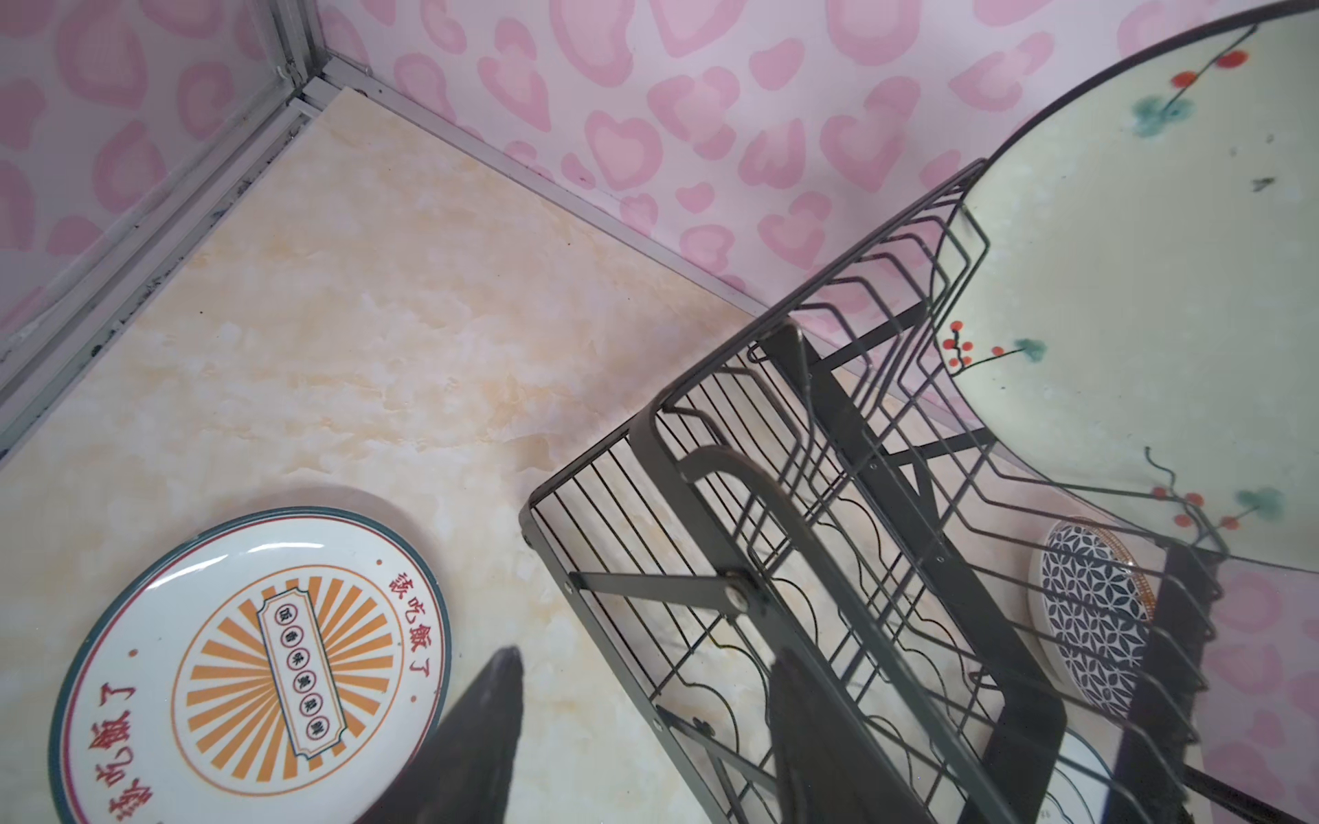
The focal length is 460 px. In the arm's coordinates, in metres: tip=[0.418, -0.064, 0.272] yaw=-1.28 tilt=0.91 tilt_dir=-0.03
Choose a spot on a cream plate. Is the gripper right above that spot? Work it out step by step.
Cream plate: at (258, 679)
Going straight down, the gripper lands at: (501, 626)
Gap right in the picture ≈ -0.132 m
Gap up in the picture ≈ -0.024 m
Picture right, in the arm's axes = (cos(yaw), sin(yaw)) = (cos(-1.28), sin(-1.28)) = (0.287, -0.958)
Picture up, in the arm's axes = (-sin(yaw), cos(yaw)) = (0.958, 0.287)
Move = gap right * picture right + gap up * picture up = -0.132 * (0.287, -0.958) + (-0.024) * (0.958, 0.287) = (-0.061, 0.120) m
Goal = tip + move = (0.418, -0.064) + (-0.061, 0.120) = (0.357, 0.056) m
Distance to move = sqrt((-0.061)^2 + 0.120^2) = 0.135 m
Lined up (within 0.02 m)? 0.135 >= 0.02, so no
